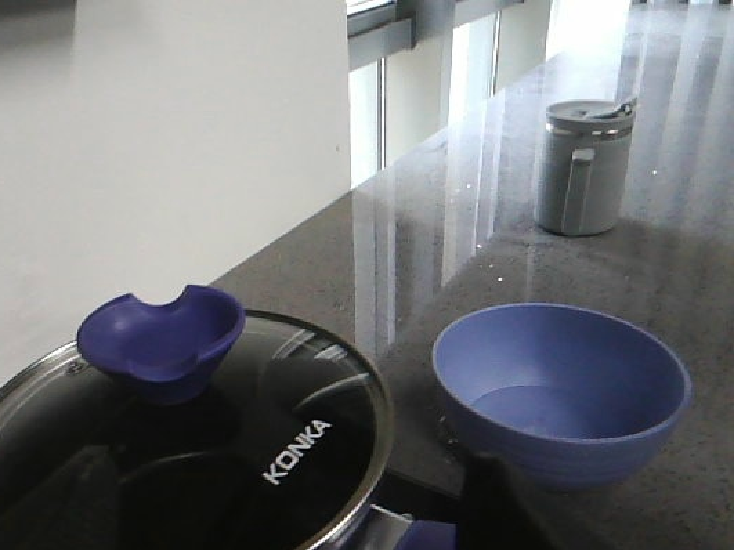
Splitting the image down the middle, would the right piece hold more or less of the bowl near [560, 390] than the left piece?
more

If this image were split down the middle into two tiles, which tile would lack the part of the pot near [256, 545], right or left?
right

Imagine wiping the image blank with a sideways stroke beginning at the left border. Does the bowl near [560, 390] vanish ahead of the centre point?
no

